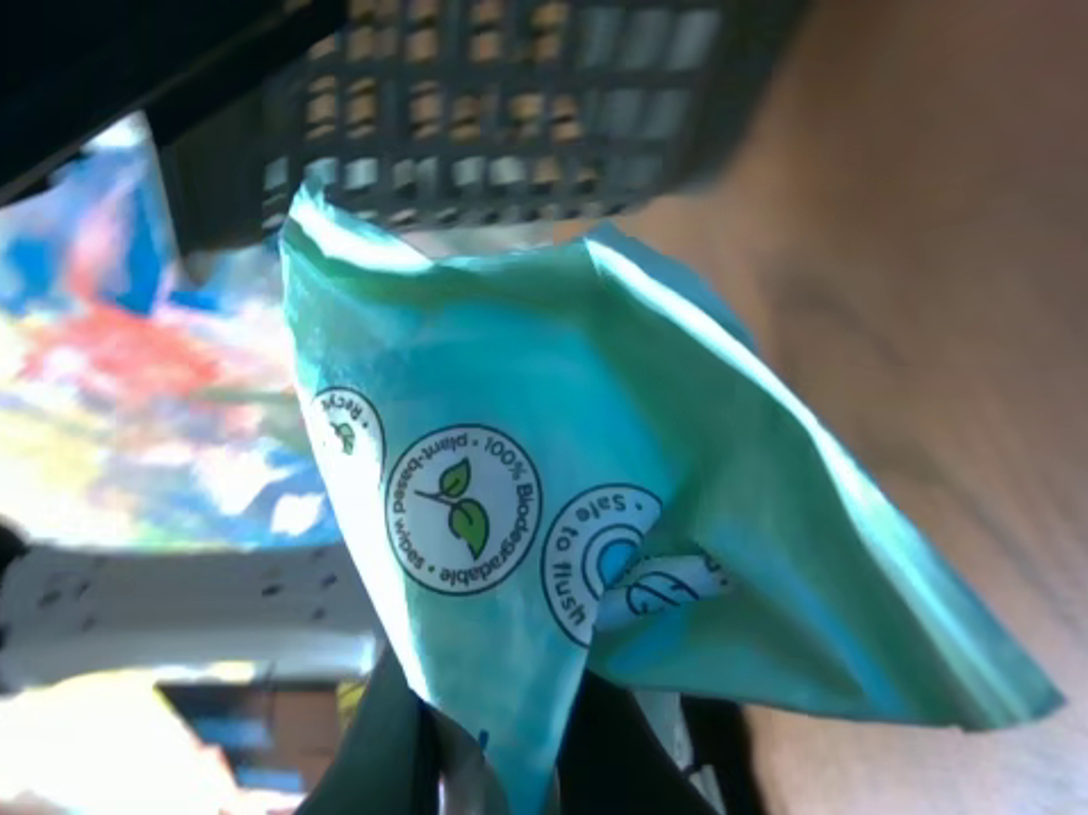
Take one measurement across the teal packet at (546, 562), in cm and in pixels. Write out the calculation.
True size: about 5.1 cm
Opposite edges: (410, 681), (768, 371)
Size in the image = sqrt((768 - 410)^2 + (681 - 371)^2) = 474 px
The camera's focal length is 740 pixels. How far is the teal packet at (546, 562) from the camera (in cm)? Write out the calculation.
Distance = focal length * true size / size in the image = 740 * 5.1 / 474 = 8.0 cm
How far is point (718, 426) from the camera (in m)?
0.08
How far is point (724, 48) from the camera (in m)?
0.33
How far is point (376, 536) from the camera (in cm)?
7.6
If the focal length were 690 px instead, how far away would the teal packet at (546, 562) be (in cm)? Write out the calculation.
Distance = focal length * true size / size in the image = 690 * 5.1 / 474 = 7.4 cm
